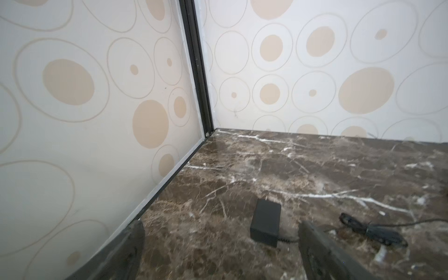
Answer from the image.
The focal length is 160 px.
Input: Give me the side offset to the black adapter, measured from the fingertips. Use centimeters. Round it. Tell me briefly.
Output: That's 6 centimeters to the right.
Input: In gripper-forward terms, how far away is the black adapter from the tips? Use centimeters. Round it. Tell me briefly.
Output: About 8 centimeters, forward only.
